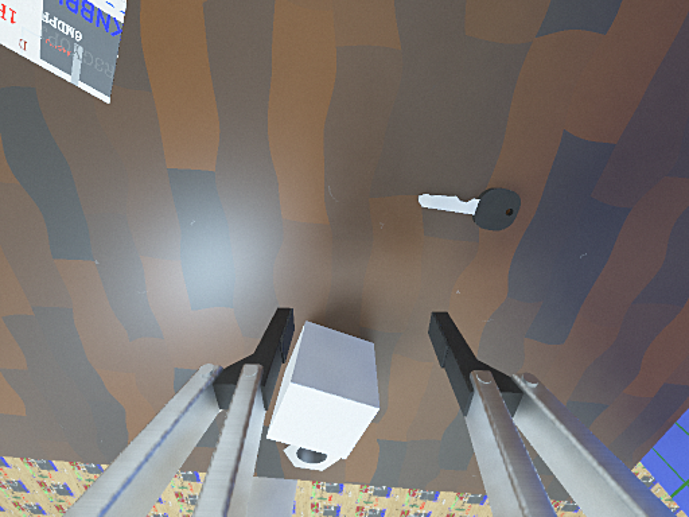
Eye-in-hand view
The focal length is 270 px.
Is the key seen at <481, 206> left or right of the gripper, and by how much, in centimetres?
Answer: 6.2 cm to the right
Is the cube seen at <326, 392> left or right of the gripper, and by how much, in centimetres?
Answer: 1.7 cm to the left
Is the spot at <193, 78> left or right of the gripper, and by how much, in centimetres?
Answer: 7.8 cm to the left
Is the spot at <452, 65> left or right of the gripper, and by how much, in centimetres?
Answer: 3.8 cm to the right
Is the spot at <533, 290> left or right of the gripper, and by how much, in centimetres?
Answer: 10.6 cm to the right
